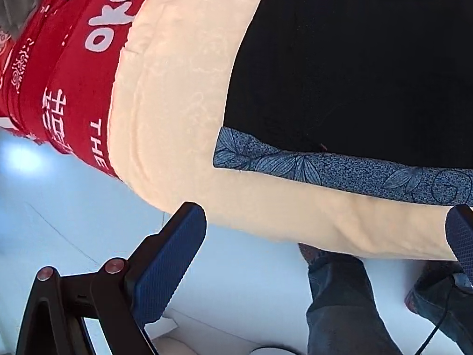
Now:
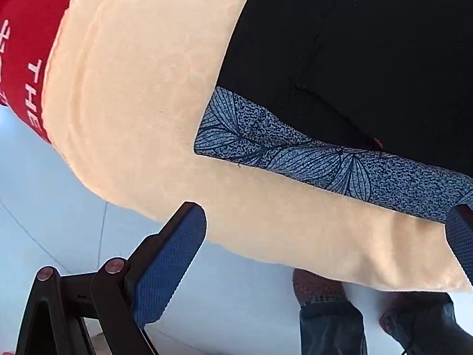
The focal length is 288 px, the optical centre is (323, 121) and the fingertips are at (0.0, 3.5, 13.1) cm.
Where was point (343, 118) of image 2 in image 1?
[300, 134]
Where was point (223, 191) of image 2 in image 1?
[234, 190]
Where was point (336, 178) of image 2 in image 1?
[296, 172]
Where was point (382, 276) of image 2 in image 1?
[355, 244]
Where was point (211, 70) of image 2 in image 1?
[219, 115]
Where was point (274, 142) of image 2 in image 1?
[257, 154]
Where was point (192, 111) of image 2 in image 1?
[212, 142]
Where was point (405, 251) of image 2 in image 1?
[367, 223]
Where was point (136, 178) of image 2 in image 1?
[180, 190]
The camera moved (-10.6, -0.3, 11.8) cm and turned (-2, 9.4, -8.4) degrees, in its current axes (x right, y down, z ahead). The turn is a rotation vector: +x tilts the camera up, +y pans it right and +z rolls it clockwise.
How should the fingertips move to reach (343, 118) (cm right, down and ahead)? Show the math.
Match in image 1: (300, 134)
Lens distortion: small
Corrected for the turn = (300, 134) rotated by (2, -9.4, 8.4) degrees = (251, 117)
Shift in x = 251 - 343 = -92 px
Pixels from centre = 251 - 323 = -72 px
Depth = (focal length * move right - pixels from centre * move ahead) / shift = (288 * (-10.6) - (-72) * 11.8) / (-92) = (-3052.8 - (-849.6)) / (-92) = -2203.2 / (-92) = 23.9 cm
Right of the camera = (x - centre x) * depth / focal length = (343 - 323) * 23.9 / 288 = 1.7 cm
Down from the camera = (y - centre y) * depth / focal length = (118 - 121) * 23.9 / 288 = -0.2 cm
From the fingertips = (right, down, depth) - fingertips = (1.7, -0.2, 23.9) - (0.0, 3.5, 13.1) = (1.7, -3.7, 10.8) cm
Between the fingers? no
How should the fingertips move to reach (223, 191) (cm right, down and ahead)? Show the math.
Match in image 1: (234, 190)
Lens distortion: small
Corrected for the turn = (234, 190) rotated by (2, -9.4, 8.4) degrees = (171, 166)
Shift in x = 171 - 223 = -52 px
Pixels from centre = 171 - 323 = -152 px
Depth = (focal length * move right - pixels from centre * move ahead) / shift = (288 * (-10.6) - (-152) * 11.8) / (-52) = (-3052.8 - (-1793.6)) / (-52) = -1259.2 / (-52) = 24.2 cm
Right of the camera: about -9.0 cm
Down from the camera: about 6.3 cm
From the fingertips = (right, down, depth) - fingertips = (-9.0, 6.3, 24.2) - (0.0, 3.5, 13.1) = (-9.0, 2.8, 11.1) cm
Between the fingers? no
